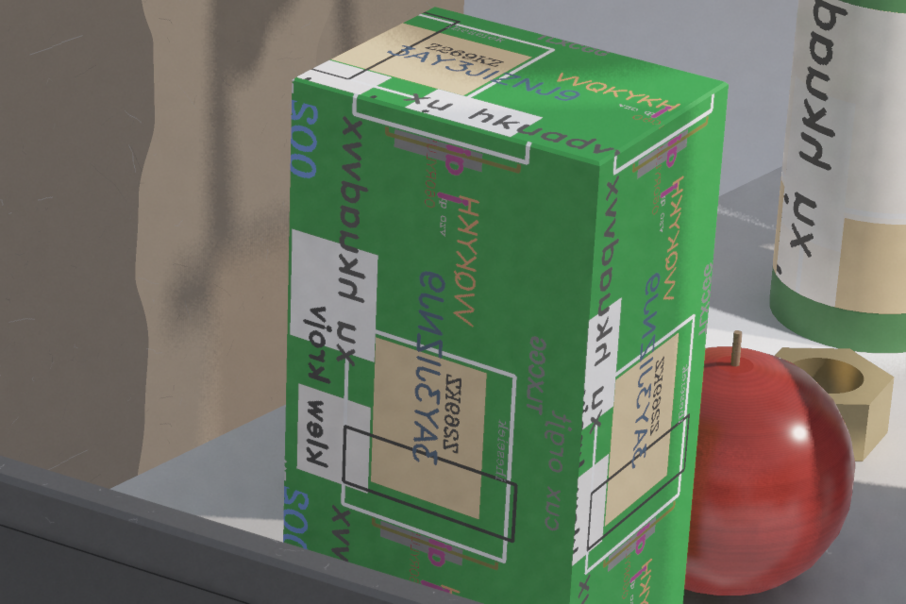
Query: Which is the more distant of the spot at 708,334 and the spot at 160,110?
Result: I'd go with the spot at 160,110.
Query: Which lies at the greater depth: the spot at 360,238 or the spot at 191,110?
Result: The spot at 191,110 lies farther out.
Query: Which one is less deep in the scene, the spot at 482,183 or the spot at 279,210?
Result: the spot at 482,183
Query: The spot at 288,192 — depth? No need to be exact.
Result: Around 1.4 m.
